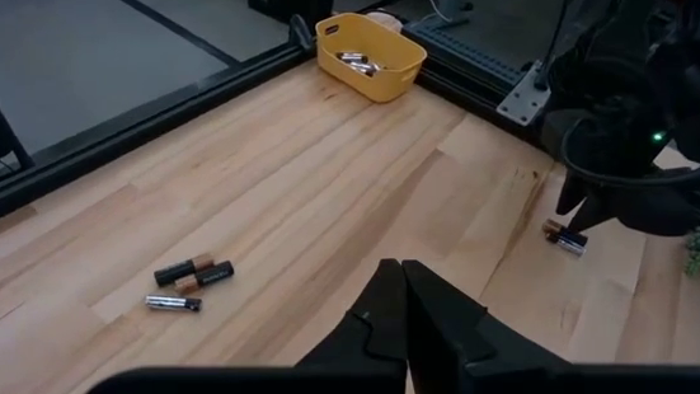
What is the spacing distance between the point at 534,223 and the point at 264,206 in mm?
310

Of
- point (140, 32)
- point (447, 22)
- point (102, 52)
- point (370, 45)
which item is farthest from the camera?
point (447, 22)

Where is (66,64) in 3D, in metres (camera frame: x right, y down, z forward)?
(-1.259, -0.590, 1.868)

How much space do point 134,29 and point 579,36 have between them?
2.260 m

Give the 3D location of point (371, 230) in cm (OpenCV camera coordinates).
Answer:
(2.3, 3.5, 43.2)

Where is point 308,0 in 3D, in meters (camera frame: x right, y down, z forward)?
(-0.232, -1.093, 2.315)

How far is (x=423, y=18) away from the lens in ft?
9.015

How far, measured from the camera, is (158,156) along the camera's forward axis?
0.456 metres

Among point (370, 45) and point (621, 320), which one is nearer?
point (621, 320)

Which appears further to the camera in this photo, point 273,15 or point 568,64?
point 273,15

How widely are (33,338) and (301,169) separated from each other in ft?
0.925

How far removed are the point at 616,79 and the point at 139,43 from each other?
218.4 centimetres

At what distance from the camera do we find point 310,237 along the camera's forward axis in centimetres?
41.4

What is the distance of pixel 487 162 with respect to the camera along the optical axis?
540mm

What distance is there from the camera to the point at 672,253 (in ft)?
1.573

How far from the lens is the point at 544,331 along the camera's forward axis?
381 mm

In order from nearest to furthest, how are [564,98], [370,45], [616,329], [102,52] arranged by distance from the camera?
[616,329] → [564,98] → [370,45] → [102,52]

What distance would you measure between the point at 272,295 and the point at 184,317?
7.3cm

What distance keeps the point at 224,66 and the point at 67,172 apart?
1790 millimetres

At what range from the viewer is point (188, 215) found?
40.9cm

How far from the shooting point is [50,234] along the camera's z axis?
372 millimetres

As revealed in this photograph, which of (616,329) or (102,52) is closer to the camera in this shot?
(616,329)

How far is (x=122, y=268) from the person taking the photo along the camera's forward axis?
36.0 centimetres
